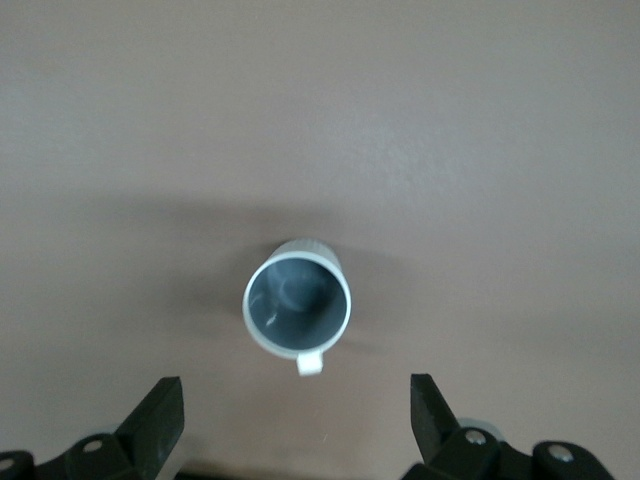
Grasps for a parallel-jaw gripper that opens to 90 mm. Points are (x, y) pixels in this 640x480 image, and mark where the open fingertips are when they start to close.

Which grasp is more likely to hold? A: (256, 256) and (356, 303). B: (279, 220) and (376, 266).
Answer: A

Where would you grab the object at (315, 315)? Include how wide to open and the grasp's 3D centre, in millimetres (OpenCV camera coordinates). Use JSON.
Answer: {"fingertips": [[237, 306], [333, 351]], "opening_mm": 88, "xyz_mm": [-31, 73, 323]}

